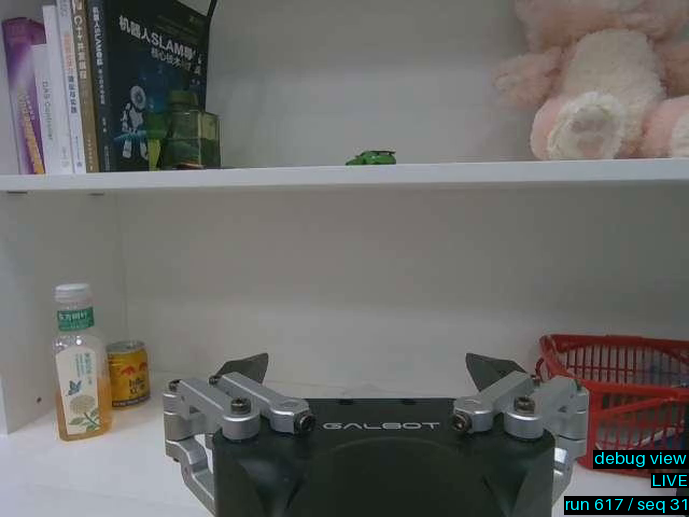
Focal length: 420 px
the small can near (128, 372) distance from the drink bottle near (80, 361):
9.7 cm
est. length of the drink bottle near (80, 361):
20.6 cm
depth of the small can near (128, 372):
63.1 cm
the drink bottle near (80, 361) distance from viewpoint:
54.4 cm
